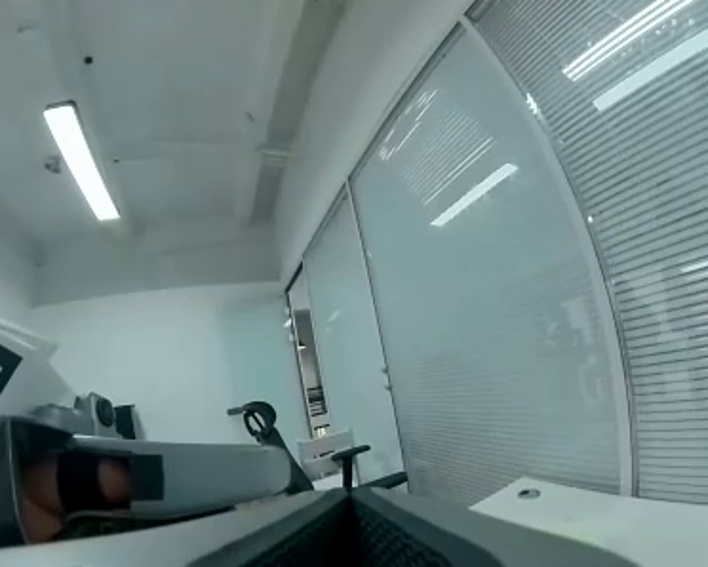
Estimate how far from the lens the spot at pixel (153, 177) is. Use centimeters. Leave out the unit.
257.9
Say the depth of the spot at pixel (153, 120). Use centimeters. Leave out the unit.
203.1
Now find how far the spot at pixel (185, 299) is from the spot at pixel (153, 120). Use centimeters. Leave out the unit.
177.7
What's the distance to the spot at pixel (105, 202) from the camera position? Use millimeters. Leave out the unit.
1850
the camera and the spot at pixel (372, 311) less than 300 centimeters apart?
yes
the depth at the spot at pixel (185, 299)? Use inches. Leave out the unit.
113.9
